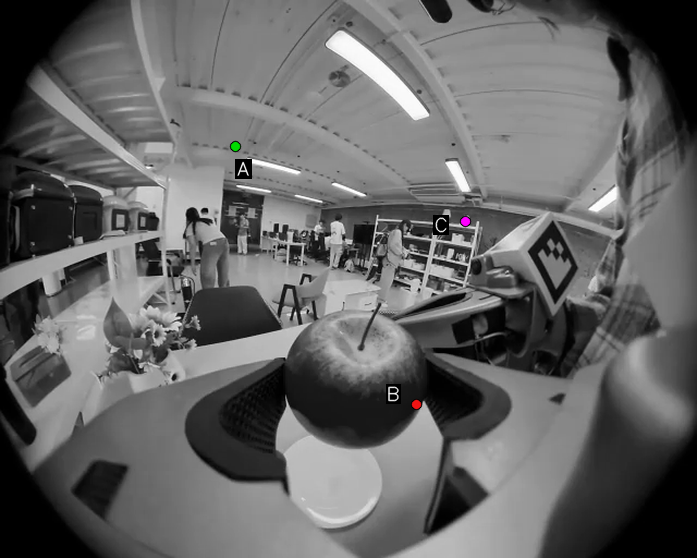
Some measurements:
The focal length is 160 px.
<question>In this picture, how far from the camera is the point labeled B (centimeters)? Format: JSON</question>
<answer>{"answer_cm": 8}</answer>
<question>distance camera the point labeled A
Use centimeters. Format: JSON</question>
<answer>{"answer_cm": 267}</answer>
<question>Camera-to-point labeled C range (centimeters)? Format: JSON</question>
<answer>{"answer_cm": 335}</answer>
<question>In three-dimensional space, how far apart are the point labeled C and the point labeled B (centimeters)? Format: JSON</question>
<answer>{"answer_cm": 445}</answer>
